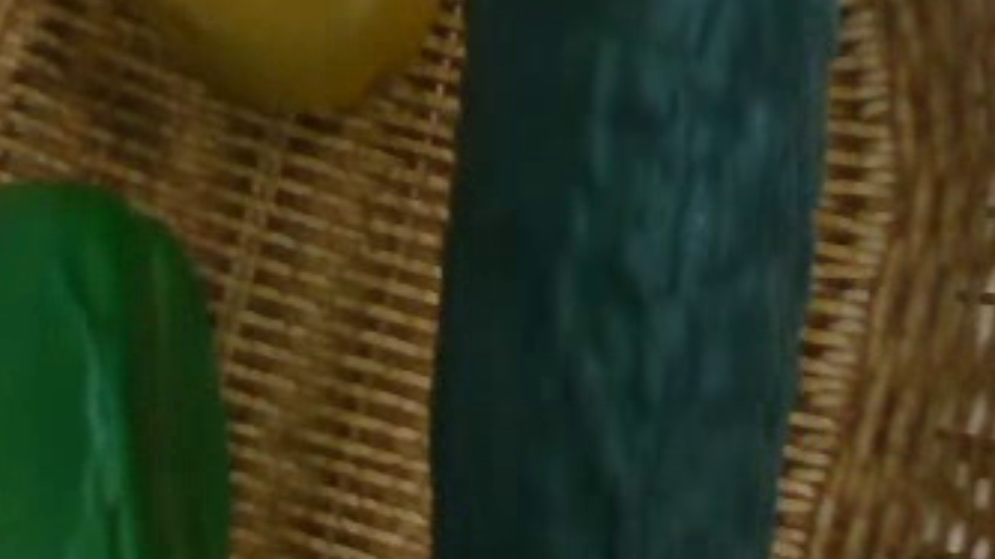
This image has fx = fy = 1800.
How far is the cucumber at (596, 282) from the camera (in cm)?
14.4
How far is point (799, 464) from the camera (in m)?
0.313
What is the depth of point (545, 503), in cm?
14.7
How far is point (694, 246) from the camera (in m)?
0.141
